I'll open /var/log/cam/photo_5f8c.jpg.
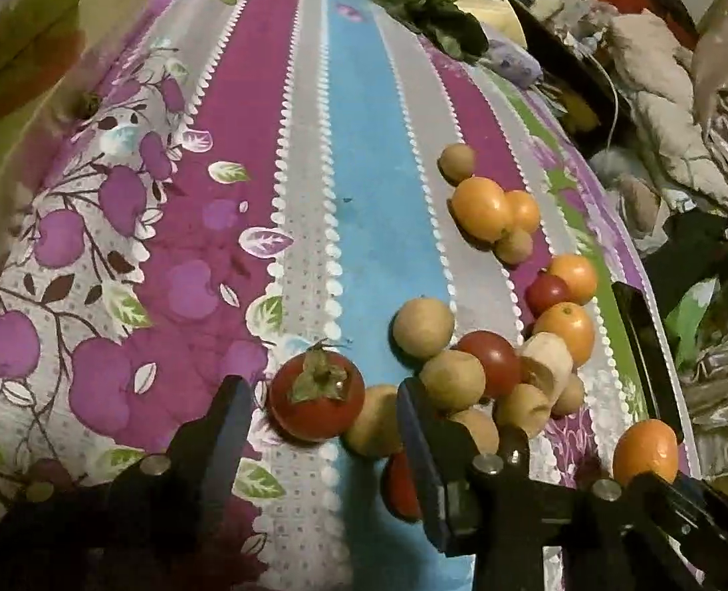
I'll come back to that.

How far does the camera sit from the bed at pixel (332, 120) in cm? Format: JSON {"answer_cm": 22.0}
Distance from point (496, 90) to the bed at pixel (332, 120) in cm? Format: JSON {"answer_cm": 31.4}
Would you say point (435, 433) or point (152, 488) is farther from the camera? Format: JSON {"answer": "point (435, 433)"}
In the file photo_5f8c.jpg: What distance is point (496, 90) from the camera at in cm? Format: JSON {"answer_cm": 43.1}
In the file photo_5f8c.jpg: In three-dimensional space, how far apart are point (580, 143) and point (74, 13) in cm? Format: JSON {"answer_cm": 153.4}
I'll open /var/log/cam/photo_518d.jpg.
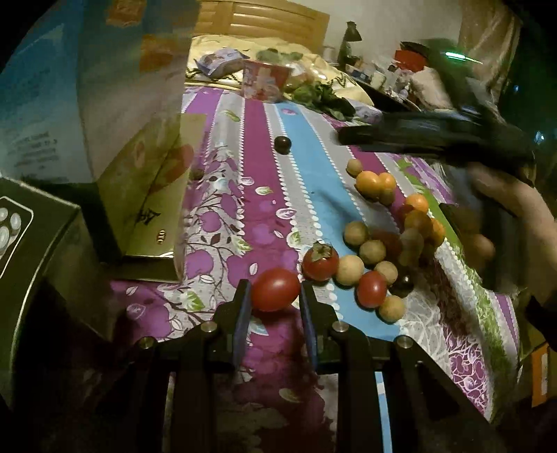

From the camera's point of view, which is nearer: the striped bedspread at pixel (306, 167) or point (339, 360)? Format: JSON {"answer": "point (339, 360)"}
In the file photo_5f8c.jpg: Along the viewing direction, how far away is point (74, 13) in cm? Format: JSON {"answer_cm": 11.4}
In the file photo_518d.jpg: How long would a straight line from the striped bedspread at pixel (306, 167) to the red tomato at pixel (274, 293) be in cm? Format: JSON {"answer_cm": 20.4}
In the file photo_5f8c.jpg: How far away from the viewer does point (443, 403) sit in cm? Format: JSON {"answer_cm": 14.9}
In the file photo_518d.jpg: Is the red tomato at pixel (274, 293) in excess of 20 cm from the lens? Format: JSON {"answer": false}
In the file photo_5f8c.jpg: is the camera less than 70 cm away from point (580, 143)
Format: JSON {"answer": false}
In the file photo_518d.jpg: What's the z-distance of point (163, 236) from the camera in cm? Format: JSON {"answer_cm": 11.6}
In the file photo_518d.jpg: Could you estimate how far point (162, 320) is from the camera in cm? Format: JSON {"answer_cm": 11.2}
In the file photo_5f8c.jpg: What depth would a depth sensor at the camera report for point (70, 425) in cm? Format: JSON {"answer_cm": 7.9}
